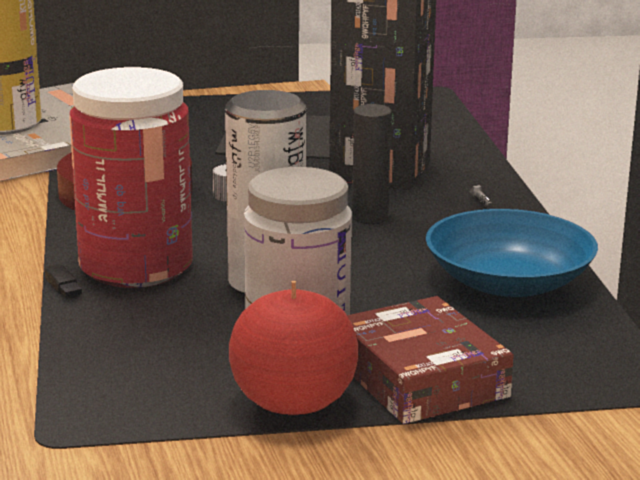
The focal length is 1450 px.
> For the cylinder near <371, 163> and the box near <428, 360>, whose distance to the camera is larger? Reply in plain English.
I think the cylinder.
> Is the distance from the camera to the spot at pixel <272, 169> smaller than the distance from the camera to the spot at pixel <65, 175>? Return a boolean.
True
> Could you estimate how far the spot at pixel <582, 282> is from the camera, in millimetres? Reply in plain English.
Maybe 1011 mm.
